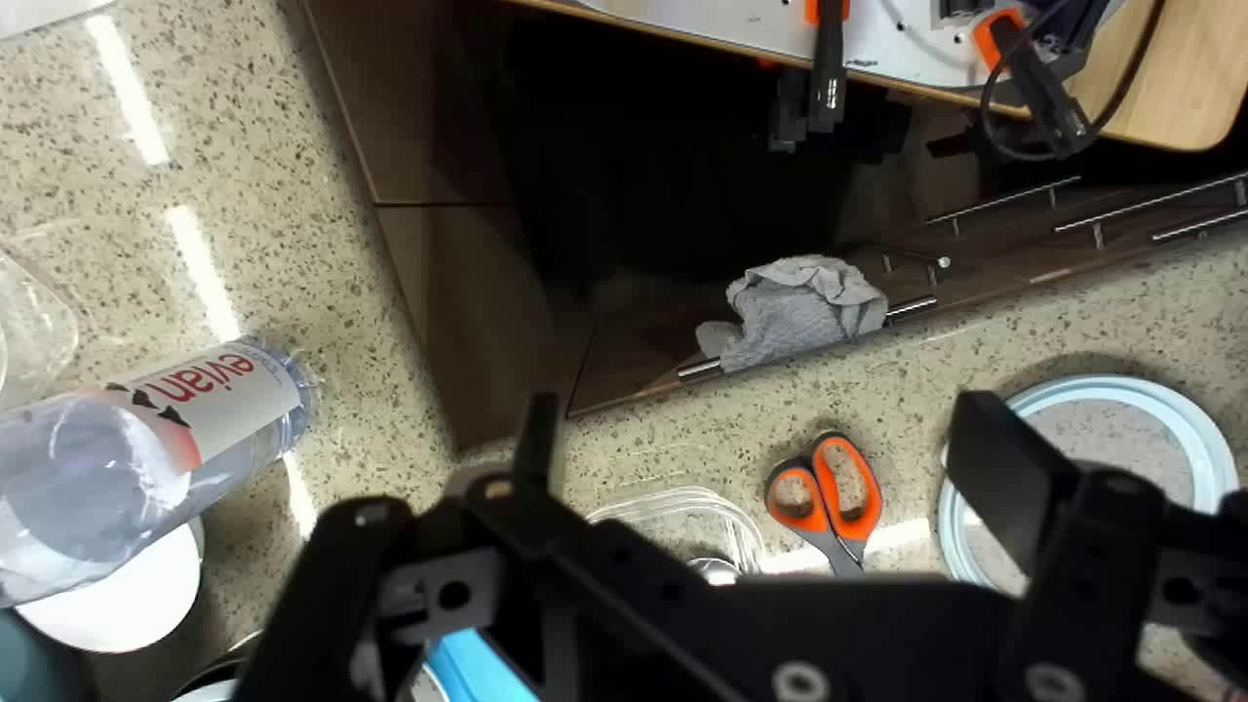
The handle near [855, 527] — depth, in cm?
Estimated at 46.5 centimeters.
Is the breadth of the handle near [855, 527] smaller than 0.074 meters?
Yes
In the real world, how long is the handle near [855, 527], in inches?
I make the handle near [855, 527] about 2.9 inches.
